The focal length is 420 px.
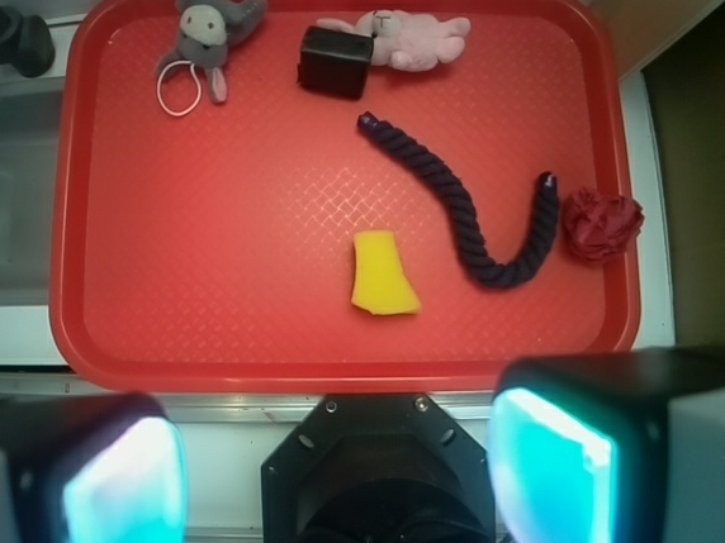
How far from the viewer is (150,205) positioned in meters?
0.289

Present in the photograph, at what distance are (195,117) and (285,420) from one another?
0.229 meters

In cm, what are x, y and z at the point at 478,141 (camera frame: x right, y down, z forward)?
(8.7, -9.8, 31.6)

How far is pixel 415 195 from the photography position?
1.009 feet

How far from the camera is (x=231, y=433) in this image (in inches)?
11.02

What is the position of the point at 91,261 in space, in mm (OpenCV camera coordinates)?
(-191, -7, 280)

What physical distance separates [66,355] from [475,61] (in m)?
0.366

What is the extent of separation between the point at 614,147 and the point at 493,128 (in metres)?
0.089

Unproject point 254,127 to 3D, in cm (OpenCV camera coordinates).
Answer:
(-8.0, -10.7, 30.4)

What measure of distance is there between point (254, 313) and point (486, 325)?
16.4 cm

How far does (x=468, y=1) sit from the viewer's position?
31.7 cm

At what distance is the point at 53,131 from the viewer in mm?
289

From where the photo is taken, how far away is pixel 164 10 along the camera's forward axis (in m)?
0.303

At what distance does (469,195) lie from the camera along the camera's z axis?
29.7 centimetres

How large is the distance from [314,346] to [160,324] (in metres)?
0.108

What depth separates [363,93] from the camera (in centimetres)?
31.2

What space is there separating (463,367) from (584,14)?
29.1 cm

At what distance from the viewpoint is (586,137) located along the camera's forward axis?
0.324 meters
